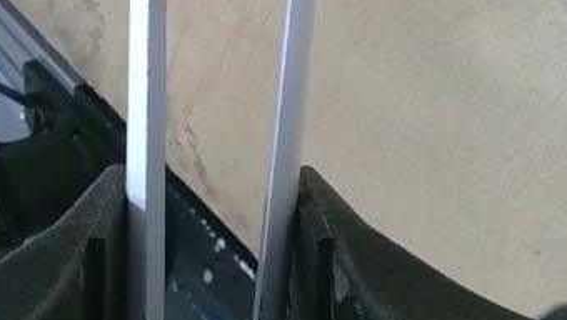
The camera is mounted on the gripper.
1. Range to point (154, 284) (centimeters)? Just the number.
11.9
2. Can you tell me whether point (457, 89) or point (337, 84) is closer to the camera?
point (457, 89)
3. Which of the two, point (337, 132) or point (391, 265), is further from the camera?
point (337, 132)
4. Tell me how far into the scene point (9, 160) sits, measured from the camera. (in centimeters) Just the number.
43.8
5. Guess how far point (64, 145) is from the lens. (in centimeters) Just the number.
45.8
